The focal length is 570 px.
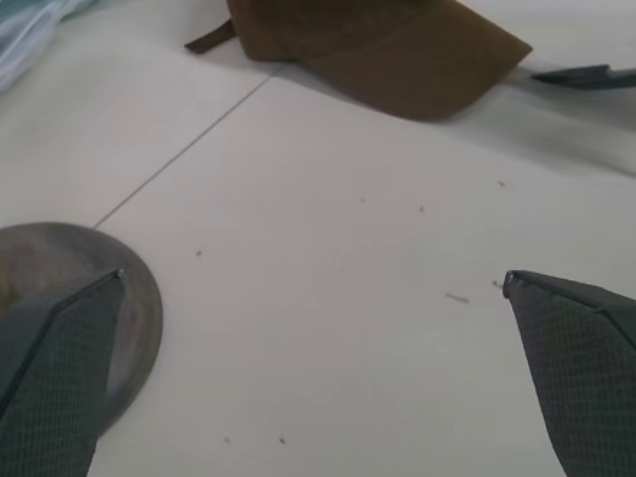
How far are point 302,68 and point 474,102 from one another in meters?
0.130

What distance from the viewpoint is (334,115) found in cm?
40.0

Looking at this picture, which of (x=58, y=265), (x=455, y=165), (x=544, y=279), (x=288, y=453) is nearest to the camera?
(x=544, y=279)

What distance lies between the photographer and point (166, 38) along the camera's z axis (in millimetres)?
466

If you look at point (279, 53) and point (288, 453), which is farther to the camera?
point (279, 53)

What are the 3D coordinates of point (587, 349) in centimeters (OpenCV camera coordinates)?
(3.7, 1.5, 8.1)

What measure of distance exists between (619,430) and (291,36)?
39.2 cm

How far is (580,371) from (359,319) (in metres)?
0.194

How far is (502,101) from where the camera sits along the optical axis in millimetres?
413

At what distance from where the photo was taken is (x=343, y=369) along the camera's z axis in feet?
0.838

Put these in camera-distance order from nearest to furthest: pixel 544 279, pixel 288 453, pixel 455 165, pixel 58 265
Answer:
pixel 544 279, pixel 288 453, pixel 58 265, pixel 455 165

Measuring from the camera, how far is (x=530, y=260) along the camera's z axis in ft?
1.001

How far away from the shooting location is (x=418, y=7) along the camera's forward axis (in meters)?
0.413

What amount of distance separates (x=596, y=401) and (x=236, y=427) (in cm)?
18.1

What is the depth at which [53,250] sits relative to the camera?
0.937 feet

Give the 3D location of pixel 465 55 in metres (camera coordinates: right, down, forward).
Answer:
(0.102, -0.128, 0.407)

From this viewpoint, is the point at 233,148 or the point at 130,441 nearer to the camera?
the point at 130,441

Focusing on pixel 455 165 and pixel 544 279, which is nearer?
pixel 544 279

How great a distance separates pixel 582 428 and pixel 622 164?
322mm

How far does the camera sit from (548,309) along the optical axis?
0.297ft

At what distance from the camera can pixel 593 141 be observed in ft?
1.239

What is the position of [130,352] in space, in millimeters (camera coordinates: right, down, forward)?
(-85, 52, 251)

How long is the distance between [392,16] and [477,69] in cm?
7.0
